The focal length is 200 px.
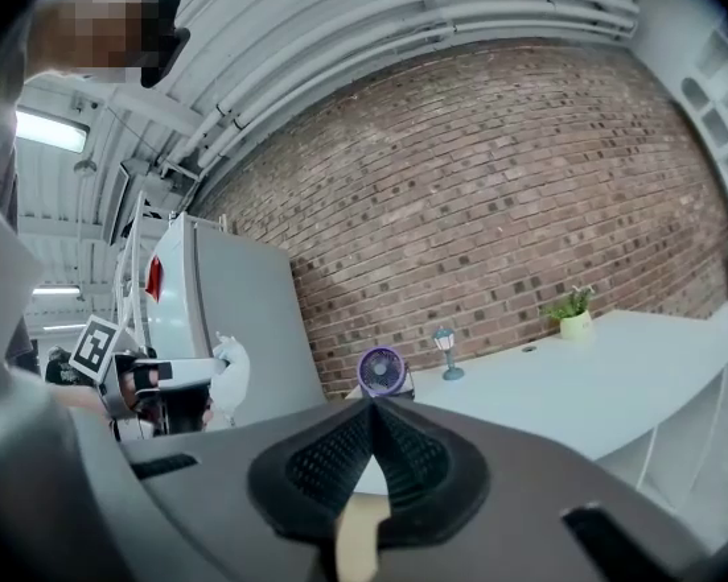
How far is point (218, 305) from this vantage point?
56.5 cm

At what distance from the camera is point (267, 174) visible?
119.4 centimetres

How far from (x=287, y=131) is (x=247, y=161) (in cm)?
41.7

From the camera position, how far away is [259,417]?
0.55 meters

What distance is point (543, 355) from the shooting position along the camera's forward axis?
48.3 cm

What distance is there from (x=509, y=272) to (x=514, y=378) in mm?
423

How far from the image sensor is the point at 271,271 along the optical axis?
2.812ft

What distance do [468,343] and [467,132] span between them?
969 millimetres

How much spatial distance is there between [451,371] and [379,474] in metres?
0.43

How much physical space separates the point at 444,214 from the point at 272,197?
103.6cm

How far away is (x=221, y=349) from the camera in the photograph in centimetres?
20.1

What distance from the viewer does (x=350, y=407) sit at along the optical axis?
0.09 meters

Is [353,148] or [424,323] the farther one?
[353,148]

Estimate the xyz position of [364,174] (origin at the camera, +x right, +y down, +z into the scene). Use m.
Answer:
(-0.003, -0.585, 0.924)

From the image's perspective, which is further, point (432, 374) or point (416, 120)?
point (416, 120)

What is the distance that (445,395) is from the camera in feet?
1.70

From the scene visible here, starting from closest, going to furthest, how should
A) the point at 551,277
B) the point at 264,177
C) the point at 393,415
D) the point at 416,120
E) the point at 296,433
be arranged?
1. the point at 296,433
2. the point at 393,415
3. the point at 551,277
4. the point at 416,120
5. the point at 264,177

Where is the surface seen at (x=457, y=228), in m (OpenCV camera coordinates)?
(0.386, -0.261, 0.760)

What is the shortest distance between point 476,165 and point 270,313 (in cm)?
108.8

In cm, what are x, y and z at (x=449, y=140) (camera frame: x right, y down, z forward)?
(39.4, -71.1, 76.5)

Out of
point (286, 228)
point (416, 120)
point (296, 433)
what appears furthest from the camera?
point (286, 228)

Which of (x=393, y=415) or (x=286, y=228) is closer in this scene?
(x=393, y=415)

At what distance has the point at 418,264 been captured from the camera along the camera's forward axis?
820mm
